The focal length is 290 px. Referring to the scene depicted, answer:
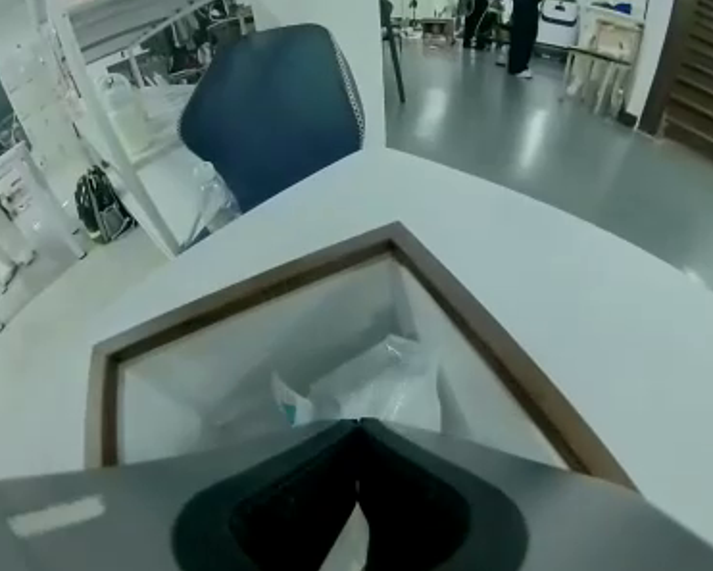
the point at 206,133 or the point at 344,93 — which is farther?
the point at 206,133

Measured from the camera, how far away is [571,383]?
0.468 feet

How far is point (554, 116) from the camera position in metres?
1.555

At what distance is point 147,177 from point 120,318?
24.61 inches

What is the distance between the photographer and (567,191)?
3.396 feet

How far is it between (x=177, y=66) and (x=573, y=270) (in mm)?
6670

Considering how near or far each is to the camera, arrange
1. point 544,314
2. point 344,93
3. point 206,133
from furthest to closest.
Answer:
point 206,133, point 344,93, point 544,314

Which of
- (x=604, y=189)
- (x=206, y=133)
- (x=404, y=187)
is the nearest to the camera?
(x=404, y=187)

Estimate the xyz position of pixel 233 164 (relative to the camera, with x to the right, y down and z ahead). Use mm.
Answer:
(-286, -279, 617)

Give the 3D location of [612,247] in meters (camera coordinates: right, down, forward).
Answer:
(0.225, -0.033, 0.205)

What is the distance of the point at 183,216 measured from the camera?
0.766 meters

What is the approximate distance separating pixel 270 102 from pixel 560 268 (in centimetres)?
60.9

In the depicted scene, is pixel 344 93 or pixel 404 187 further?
pixel 344 93

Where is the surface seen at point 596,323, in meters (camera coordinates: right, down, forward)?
(0.165, 0.027, 0.165)

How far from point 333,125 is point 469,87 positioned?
225.9 cm

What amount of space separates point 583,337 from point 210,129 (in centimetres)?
75.3

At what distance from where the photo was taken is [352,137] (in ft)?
1.750

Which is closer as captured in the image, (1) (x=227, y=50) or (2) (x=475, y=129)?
(1) (x=227, y=50)

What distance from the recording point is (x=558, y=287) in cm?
18.8

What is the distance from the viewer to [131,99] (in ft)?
1.854

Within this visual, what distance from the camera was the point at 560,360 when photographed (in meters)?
0.153

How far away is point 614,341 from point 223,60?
31.92 inches

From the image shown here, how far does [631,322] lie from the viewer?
161 millimetres
